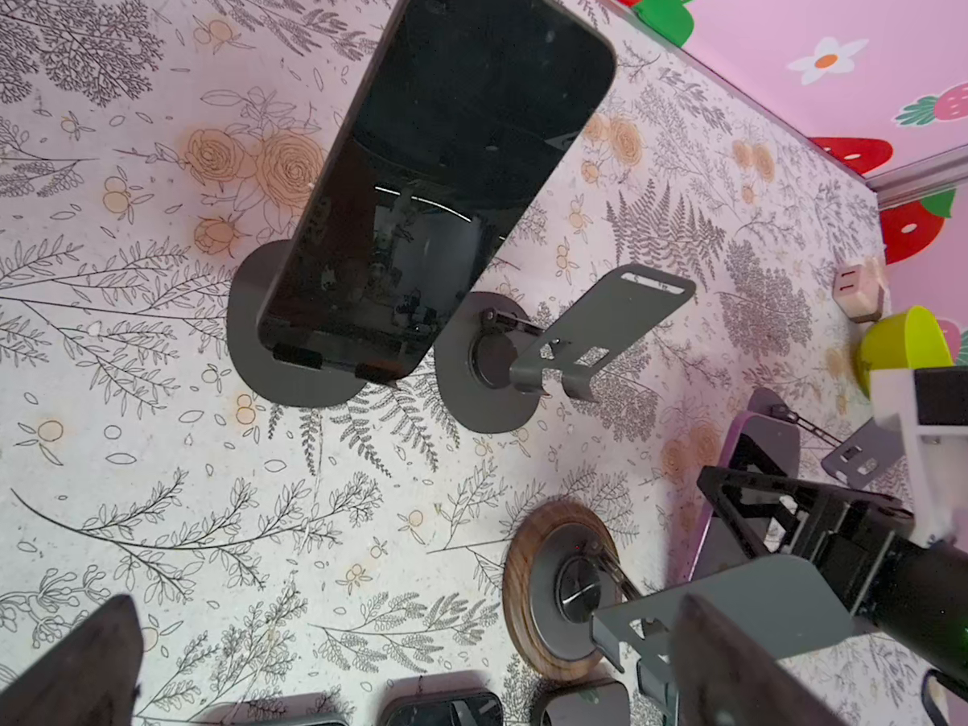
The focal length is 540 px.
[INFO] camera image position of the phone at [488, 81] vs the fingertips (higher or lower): higher
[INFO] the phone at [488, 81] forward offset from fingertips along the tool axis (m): 0.113
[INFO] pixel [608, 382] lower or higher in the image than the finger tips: higher
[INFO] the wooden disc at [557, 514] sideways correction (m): right by 0.094
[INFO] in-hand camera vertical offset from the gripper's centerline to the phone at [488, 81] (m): up by 0.073
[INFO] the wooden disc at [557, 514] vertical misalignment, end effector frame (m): down by 0.165
